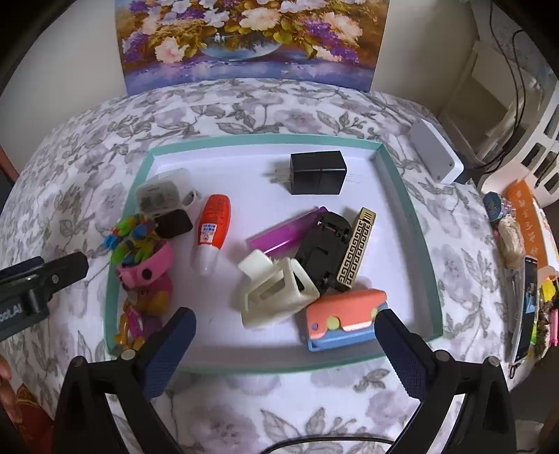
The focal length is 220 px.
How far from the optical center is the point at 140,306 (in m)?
0.135

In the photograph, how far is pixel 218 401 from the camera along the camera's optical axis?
0.136 m

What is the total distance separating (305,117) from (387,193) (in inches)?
6.71

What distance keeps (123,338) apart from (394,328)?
0.188m

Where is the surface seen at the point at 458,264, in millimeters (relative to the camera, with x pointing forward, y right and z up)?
(200, 216, -23)

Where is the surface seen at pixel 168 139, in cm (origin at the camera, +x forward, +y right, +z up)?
(24.7, -16.4, 15.2)

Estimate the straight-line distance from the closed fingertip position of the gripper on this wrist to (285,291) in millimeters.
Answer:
9

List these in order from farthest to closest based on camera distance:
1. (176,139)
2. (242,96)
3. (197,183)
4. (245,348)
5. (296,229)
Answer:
(242,96), (176,139), (197,183), (296,229), (245,348)

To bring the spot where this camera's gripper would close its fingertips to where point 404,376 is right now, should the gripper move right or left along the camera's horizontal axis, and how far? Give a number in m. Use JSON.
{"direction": "right", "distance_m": 0.050}

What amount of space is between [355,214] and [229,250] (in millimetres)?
131

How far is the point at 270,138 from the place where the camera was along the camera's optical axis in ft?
0.727

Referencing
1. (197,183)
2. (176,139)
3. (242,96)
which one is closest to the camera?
(197,183)

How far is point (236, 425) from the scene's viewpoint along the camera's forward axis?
0.128 m

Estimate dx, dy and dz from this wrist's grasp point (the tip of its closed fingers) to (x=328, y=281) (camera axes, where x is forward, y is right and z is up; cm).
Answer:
(3.0, 3.3, 1.0)

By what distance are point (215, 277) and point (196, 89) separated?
386 millimetres

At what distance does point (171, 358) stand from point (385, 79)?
0.597 meters

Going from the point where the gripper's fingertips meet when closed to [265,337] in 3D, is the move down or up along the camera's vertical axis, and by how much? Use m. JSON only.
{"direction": "down", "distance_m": 0.037}

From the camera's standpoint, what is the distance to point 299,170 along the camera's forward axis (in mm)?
186

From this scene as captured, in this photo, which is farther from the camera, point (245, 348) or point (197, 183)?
point (197, 183)

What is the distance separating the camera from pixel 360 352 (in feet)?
0.519

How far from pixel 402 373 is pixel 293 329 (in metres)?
0.104

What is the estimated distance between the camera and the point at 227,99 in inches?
11.72

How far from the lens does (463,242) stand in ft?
0.701

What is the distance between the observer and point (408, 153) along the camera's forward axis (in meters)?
0.273

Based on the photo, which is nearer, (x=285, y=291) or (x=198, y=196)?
(x=285, y=291)

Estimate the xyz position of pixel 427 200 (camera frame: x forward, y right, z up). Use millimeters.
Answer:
(236, 191, 60)

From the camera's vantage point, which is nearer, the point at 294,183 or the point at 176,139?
the point at 294,183
